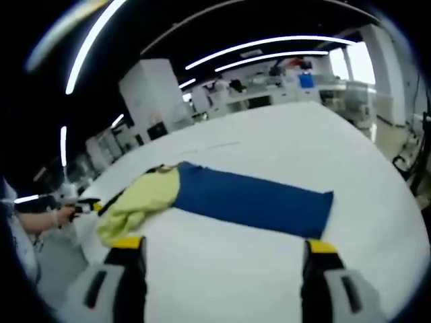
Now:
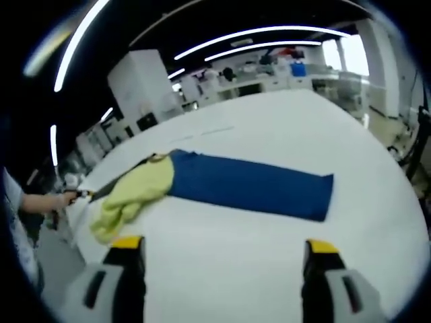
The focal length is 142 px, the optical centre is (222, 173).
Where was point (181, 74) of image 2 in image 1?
[192, 84]
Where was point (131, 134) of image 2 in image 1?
[141, 143]
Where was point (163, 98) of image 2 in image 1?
[174, 108]
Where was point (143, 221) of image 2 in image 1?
[147, 229]
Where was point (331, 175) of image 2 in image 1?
[331, 193]
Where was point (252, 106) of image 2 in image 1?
[260, 120]
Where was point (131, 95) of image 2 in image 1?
[142, 104]
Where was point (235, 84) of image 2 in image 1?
[245, 96]
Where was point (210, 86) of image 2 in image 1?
[220, 97]
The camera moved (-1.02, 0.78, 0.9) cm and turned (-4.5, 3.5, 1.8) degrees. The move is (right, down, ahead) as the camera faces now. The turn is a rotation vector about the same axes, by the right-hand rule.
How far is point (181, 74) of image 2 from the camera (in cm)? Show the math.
In image 1: (192, 84)
Lens distortion: too large to triangulate
Depth by eye ≈ 461.9 cm
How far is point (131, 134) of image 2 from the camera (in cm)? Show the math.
In image 1: (141, 143)
Lens distortion: too large to triangulate
Depth by eye ≈ 276.0 cm
